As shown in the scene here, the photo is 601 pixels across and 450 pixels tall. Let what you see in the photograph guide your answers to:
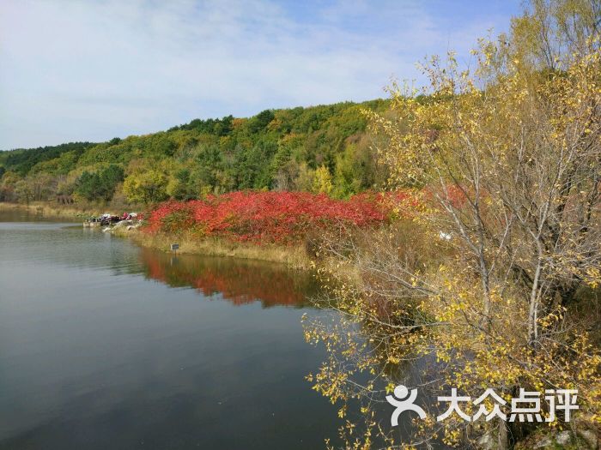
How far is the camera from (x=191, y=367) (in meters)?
7.95

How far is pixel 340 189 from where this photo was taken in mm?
27234

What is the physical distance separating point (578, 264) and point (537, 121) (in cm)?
151

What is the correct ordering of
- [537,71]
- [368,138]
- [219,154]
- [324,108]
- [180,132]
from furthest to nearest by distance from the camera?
[180,132] → [324,108] → [219,154] → [368,138] → [537,71]

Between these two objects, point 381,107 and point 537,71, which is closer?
point 537,71

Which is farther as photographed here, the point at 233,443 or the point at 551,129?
the point at 233,443

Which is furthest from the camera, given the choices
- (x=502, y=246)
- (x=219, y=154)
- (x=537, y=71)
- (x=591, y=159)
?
(x=219, y=154)

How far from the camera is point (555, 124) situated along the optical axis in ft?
15.5

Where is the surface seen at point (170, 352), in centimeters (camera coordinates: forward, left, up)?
(860, 249, -245)

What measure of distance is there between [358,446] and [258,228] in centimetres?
1505

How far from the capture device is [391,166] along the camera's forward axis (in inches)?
208

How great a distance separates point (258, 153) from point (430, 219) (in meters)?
32.3

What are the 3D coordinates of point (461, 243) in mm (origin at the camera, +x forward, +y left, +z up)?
(6410, -2297, -270)

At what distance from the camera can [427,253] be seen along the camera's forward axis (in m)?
10.7

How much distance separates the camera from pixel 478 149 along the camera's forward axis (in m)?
4.26

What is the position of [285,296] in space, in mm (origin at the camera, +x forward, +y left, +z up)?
(12977, 434, -2059)

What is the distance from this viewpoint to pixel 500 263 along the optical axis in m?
4.58

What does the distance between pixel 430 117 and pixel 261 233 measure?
1506 centimetres

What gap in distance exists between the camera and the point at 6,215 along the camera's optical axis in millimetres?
45562

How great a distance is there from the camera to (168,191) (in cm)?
3722

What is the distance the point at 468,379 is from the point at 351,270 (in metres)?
8.16

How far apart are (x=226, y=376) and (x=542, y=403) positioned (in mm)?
4738

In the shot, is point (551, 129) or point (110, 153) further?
point (110, 153)
